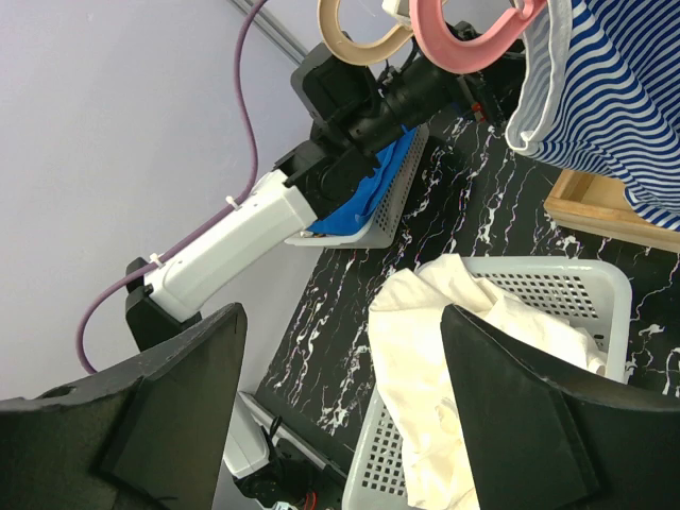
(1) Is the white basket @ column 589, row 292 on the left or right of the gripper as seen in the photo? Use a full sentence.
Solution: Measured against the claw, the white basket @ column 589, row 292 lies right.
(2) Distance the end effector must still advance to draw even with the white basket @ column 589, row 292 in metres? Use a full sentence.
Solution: Depth-wise, along the approach, the white basket @ column 589, row 292 lies in front of the fingers by 0.172 meters.
